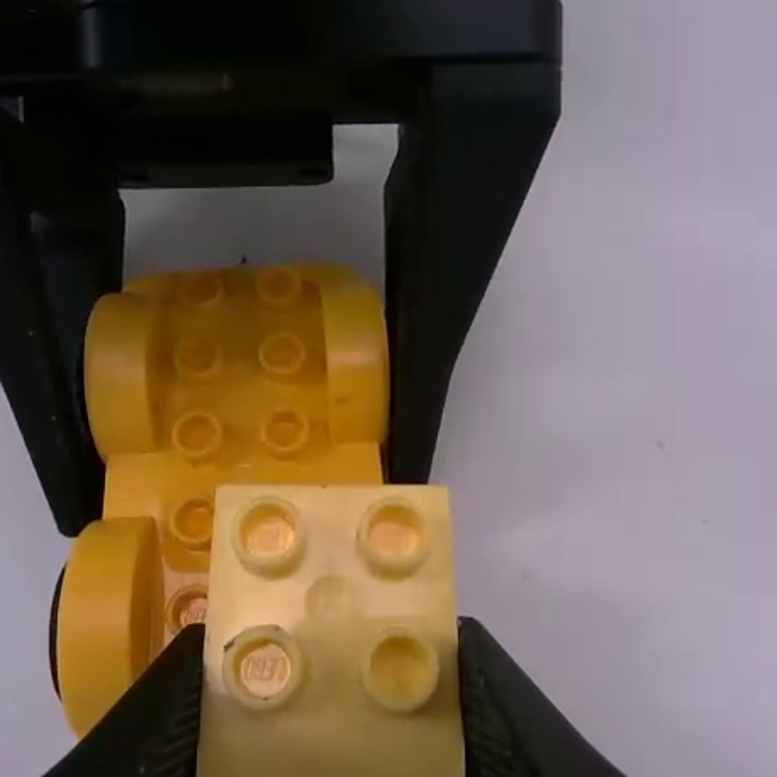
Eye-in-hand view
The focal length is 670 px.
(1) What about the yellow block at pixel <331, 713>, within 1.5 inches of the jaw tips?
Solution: yep
